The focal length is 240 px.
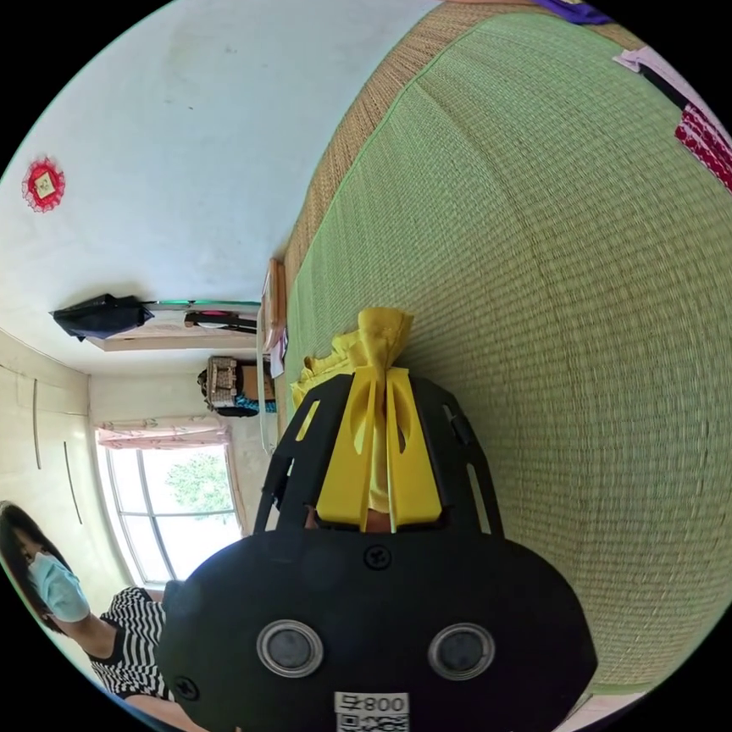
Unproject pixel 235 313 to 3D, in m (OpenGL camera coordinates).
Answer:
(-0.878, 0.355, -1.445)

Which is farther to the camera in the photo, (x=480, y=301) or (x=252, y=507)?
(x=252, y=507)

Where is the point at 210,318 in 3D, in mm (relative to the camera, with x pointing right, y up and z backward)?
(-1027, 312, -1372)

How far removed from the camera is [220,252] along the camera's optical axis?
94.0cm

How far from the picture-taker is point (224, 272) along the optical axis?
3.576ft

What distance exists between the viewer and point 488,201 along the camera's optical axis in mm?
158

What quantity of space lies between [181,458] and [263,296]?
2.927 meters

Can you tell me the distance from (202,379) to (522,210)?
314.4 cm

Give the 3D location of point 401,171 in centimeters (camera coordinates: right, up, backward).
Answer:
(4.5, 27.2, -26.6)

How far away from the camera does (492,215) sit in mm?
157

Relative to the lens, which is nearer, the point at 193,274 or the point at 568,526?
the point at 568,526

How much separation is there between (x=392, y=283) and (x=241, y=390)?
106.51 inches

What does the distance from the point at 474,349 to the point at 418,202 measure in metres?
0.193

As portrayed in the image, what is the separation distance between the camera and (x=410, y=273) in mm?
264

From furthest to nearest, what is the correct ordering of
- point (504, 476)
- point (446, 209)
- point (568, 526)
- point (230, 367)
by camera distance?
1. point (230, 367)
2. point (446, 209)
3. point (504, 476)
4. point (568, 526)

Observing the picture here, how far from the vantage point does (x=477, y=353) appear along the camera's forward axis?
18.3 centimetres

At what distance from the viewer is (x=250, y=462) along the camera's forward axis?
2912 mm

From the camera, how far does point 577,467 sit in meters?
0.104

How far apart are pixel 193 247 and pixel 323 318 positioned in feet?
2.860

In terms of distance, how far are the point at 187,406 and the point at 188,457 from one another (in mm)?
723

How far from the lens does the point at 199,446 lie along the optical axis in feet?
8.692

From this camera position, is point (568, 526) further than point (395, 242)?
No

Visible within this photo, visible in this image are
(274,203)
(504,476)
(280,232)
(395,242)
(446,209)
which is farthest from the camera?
(280,232)
